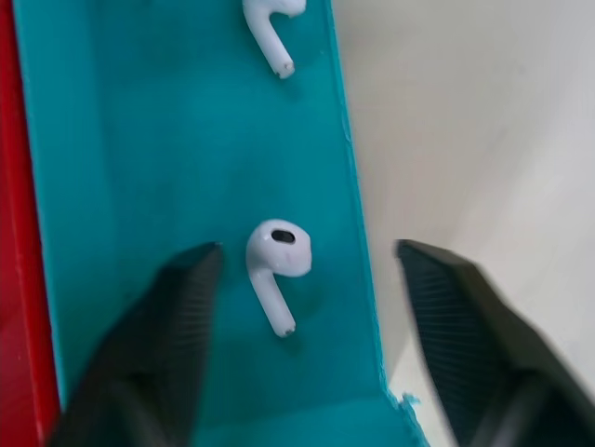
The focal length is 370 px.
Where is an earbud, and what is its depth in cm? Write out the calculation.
Pixel: (277, 249)
Edge pixels: (278, 220), (278, 335)
Size in the image = 335 − 220 = 115 px
True size ≈ 3.7 cm
Distance = focal length × true size ÷ size in the image = 370 × 3.7 ÷ 115 = 11.9 cm
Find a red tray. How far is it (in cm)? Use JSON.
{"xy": [38, 379], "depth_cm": 9.3}
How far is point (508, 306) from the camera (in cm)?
6.8
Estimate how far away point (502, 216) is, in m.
0.138
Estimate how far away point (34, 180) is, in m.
0.090
